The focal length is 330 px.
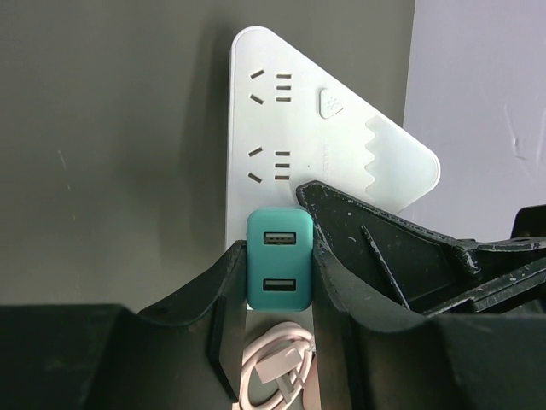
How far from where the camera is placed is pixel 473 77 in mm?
386

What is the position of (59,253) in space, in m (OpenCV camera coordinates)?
(-0.101, 0.022, 0.152)

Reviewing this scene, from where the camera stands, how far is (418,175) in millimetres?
176

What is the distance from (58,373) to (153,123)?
162mm

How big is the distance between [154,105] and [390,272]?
0.146 metres

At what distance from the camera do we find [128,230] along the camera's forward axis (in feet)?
0.573

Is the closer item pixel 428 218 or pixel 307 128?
pixel 307 128

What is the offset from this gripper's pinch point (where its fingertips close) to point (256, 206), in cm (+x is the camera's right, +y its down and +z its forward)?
(-1.2, -1.9, 2.8)

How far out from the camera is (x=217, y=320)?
0.235 feet

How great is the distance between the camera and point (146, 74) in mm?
167

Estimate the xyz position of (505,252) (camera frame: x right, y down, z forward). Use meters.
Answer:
(0.109, 0.022, 0.158)

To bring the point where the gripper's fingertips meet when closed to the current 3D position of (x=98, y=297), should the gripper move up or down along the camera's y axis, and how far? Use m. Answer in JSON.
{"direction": "down", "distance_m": 0.028}

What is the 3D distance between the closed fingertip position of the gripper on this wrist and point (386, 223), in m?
0.058

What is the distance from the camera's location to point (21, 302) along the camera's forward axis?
14.5 centimetres

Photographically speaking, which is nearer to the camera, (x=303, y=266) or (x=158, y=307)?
(x=158, y=307)

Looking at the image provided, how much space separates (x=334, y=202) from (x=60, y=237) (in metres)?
0.131

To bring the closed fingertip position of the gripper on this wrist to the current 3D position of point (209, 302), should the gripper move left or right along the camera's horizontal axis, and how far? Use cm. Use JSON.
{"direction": "left", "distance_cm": 1.7}

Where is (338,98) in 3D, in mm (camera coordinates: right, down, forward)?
(32, -56, 175)

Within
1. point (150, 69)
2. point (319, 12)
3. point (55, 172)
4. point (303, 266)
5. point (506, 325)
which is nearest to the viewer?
point (506, 325)

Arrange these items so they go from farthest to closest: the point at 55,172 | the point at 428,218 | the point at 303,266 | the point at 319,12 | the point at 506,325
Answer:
the point at 428,218 > the point at 319,12 > the point at 55,172 > the point at 303,266 > the point at 506,325

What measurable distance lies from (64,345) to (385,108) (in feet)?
1.253

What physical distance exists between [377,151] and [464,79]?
0.300 metres

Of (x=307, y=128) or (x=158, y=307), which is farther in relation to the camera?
(x=307, y=128)

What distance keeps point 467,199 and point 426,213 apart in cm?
5.4

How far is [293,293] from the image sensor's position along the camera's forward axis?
0.124 metres

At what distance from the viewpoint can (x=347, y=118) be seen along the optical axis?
176 mm

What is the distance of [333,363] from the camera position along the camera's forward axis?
2.82 inches
